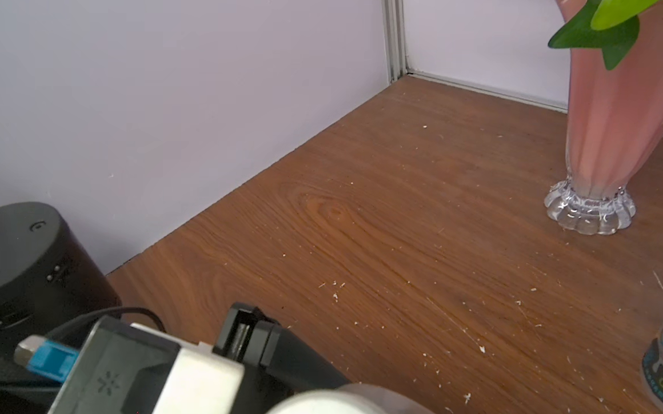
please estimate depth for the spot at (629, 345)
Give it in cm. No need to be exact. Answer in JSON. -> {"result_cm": 35}
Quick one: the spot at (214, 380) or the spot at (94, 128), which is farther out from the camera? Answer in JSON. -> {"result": "spot at (94, 128)"}
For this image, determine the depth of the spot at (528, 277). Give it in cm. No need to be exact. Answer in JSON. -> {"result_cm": 43}
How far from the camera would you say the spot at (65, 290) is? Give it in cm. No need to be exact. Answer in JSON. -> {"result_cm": 17}
